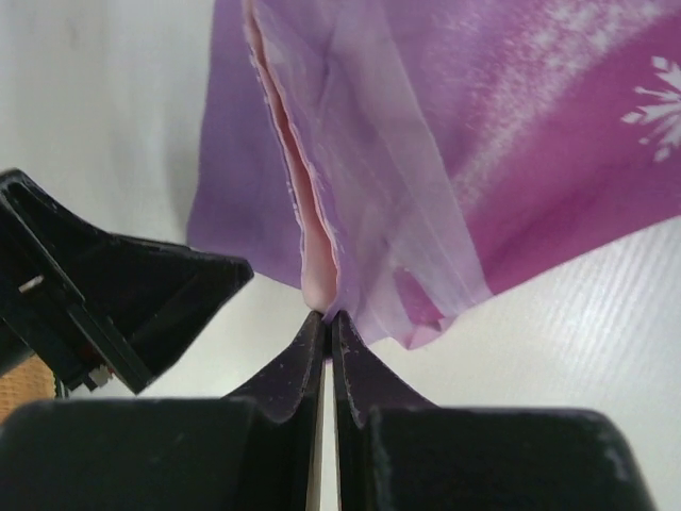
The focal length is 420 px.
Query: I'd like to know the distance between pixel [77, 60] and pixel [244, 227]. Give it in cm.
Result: 16.6 centimeters
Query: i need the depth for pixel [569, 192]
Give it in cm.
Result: 19.2 centimeters
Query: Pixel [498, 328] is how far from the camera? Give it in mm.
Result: 236 millimeters
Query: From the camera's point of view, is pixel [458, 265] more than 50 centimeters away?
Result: no
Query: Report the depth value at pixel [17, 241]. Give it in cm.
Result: 15.4 centimeters
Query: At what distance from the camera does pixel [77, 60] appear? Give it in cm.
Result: 28.3 centimeters
